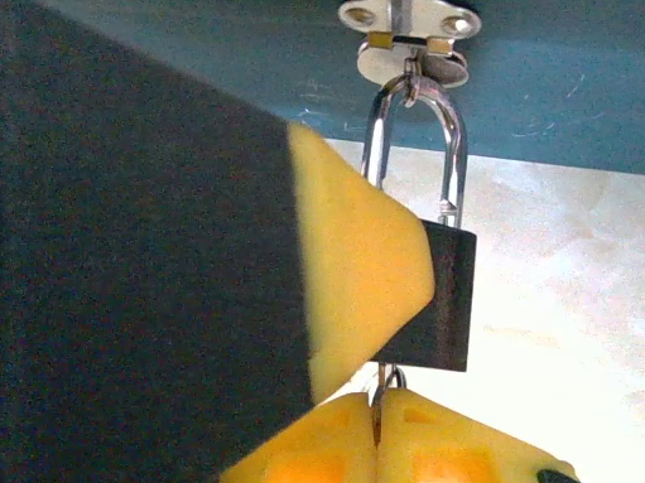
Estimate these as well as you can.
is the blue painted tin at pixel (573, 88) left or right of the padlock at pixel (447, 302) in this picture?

Right.

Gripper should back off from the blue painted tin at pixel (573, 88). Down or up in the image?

Down.

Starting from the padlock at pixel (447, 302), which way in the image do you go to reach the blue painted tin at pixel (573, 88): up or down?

Up.

